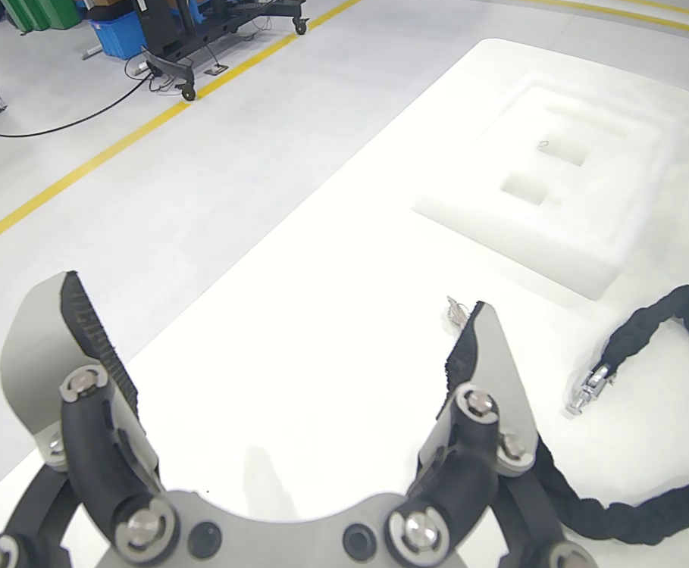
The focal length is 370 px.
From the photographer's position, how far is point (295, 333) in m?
0.327

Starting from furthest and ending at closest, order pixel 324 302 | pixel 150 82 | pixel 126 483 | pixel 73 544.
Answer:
pixel 150 82, pixel 324 302, pixel 73 544, pixel 126 483

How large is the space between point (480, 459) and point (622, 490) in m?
0.274

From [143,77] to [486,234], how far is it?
2.539m

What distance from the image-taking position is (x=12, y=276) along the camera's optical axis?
1.128 m

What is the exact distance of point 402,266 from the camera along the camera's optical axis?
379mm

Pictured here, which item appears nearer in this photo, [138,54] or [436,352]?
[436,352]

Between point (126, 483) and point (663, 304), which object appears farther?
point (663, 304)

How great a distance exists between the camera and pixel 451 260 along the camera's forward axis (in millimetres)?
386

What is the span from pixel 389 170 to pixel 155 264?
985 millimetres

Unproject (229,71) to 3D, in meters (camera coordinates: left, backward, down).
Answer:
(0.678, -2.069, -1.273)

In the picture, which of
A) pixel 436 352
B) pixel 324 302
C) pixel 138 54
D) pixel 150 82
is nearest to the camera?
pixel 436 352

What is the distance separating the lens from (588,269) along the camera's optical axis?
34.8 centimetres

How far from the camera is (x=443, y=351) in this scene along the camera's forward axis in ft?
1.065

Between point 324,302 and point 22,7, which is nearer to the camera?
point 324,302

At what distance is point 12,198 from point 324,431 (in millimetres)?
1941

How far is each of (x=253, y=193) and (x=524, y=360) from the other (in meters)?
1.238

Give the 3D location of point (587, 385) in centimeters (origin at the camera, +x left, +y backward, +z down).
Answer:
(-18.8, -30.6, 7.9)

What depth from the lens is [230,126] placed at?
1.687 meters

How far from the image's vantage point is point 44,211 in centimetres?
134.6

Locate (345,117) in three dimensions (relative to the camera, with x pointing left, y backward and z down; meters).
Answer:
(-0.004, -1.705, -0.778)

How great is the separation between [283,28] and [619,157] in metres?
2.701

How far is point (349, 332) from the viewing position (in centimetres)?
33.1
